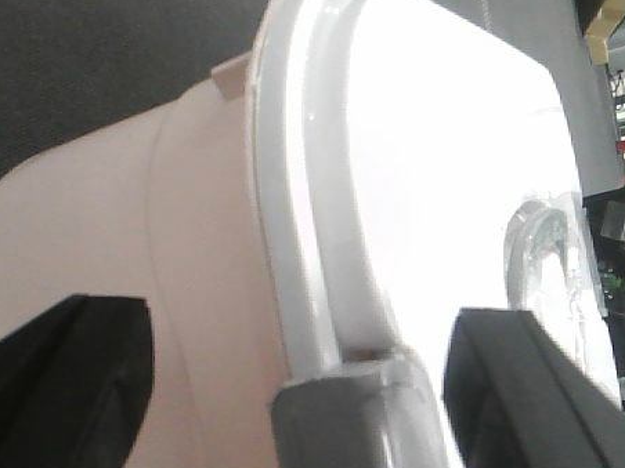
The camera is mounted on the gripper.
(1) delta depth the point at 183,425 vs the grey latch at 361,457, in centimetres?
Solution: 4.5
(2) The point at 339,359 is how far from the camera, in centimetres?
Solution: 12.4
(3) What is the distance between the point at 437,414 and the grey latch at 361,457, measured point to point, in centimetres?
Solution: 2.9
